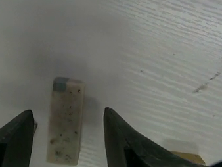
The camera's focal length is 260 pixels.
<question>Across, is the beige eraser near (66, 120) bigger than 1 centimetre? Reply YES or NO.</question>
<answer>YES</answer>
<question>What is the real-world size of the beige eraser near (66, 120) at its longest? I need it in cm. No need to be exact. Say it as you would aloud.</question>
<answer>five centimetres</answer>
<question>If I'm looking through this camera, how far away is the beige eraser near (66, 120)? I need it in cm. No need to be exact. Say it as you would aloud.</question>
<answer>fifteen centimetres</answer>
